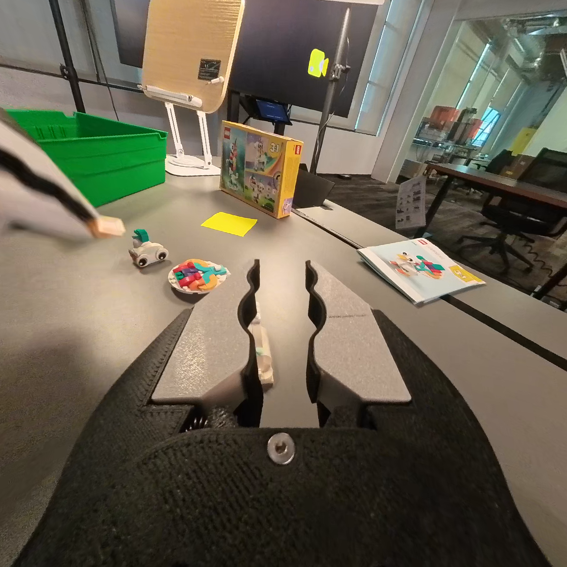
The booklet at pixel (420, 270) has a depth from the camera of 0.385 meters.
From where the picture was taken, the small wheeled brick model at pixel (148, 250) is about 0.288 meters away.
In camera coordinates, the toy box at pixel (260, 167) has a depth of 0.469 meters.
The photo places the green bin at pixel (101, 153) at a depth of 0.368 meters.
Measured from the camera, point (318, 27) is 1.557 meters away.
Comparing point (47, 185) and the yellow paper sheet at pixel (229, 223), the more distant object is the yellow paper sheet at pixel (229, 223).
